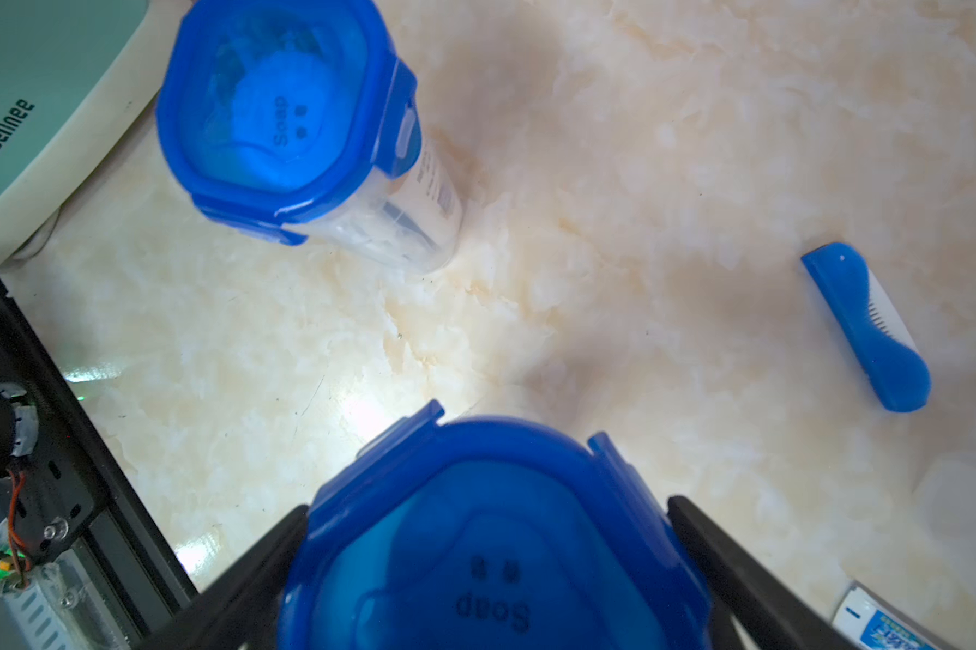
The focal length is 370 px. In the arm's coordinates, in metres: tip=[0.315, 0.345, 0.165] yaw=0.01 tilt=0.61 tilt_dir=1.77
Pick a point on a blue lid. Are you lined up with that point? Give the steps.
Blue lid: pixel (431, 575)
Spot straight below the gripper: (494, 523)
Offset right in the image ≈ -0.009 m
Offset up in the image ≈ 0.000 m
Image right, in the arm's axes = (cos(yaw), sin(yaw)) = (cos(0.01), sin(0.01)) = (1.000, 0.010)
Image up, in the arm's axes = (-sin(yaw), cos(yaw)) = (-0.010, 1.000)
Move = offset right × image right + offset up × image up = -0.009 × (1.000, 0.010) + 0.000 × (-0.010, 1.000) = (-0.009, 0.000) m
New position = tip + move = (0.315, 0.345) + (-0.009, 0.000) = (0.306, 0.345) m
Distance to move = √((-0.009)² + 0.000²) = 0.009 m
Lined up (within 0.02 m)? 0.009 < 0.02, so yes
